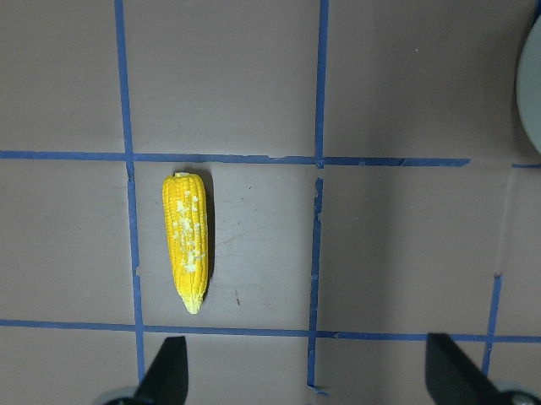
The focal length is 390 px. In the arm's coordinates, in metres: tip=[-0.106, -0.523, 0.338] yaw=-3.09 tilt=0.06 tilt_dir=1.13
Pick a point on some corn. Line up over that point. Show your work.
Corn: at (187, 241)
Spot straight below the gripper: (291, 204)
Error right in the image ≈ -0.125 m
Error up in the image ≈ -0.035 m
Image right, in the arm's axes = (cos(yaw), sin(yaw)) = (cos(-3.09), sin(-3.09)) = (-0.999, -0.052)
Image up, in the arm's axes = (-sin(yaw), cos(yaw)) = (0.052, -0.999)
Move = error right × image right + error up × image up = -0.125 × (-0.999, -0.052) + (-0.035) × (0.052, -0.999) = (0.123, 0.041) m
Goal = tip + move = (-0.106, -0.523) + (0.123, 0.041) = (0.017, -0.482) m
Length of the move = √(0.123² + 0.041²) = 0.130 m
Lined up to begin with (within 0.02 m)? 0.130 ≥ 0.02, so no
